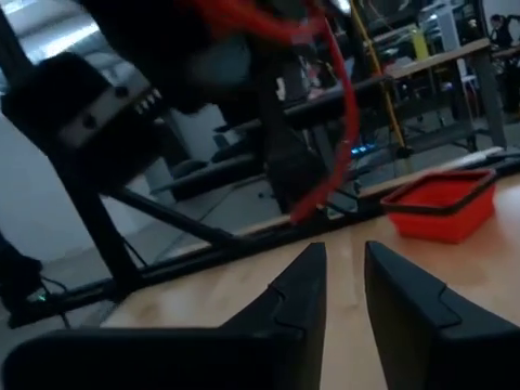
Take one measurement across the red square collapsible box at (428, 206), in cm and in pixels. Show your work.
Physical size: about 13.5 cm
Edge pixels: (384, 206), (493, 206)
Apparent size = 493 - 384 = 109 px
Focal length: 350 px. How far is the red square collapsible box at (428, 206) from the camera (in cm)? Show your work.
Depth = focal length * physical size / apparent size = 350 * 13.5 / 109 = 43.3 cm
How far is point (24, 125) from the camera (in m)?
0.151
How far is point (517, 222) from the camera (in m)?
0.414
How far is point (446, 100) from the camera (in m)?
3.132
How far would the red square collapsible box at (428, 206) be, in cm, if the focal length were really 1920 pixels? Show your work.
Depth = focal length * physical size / apparent size = 1920 * 13.5 / 109 = 237.8 cm
